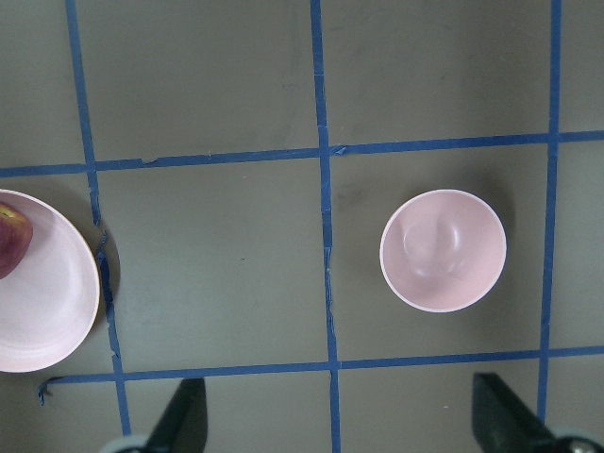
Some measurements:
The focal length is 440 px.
1. With the camera's rightward direction counted as positive, is the sideways correction the gripper needs to line up with the apple negative or positive? Answer in JSON.
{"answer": "negative"}
2. To tow the apple toward the nearer side edge of the picture, do you pull it right? Answer in JSON.
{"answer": "no"}
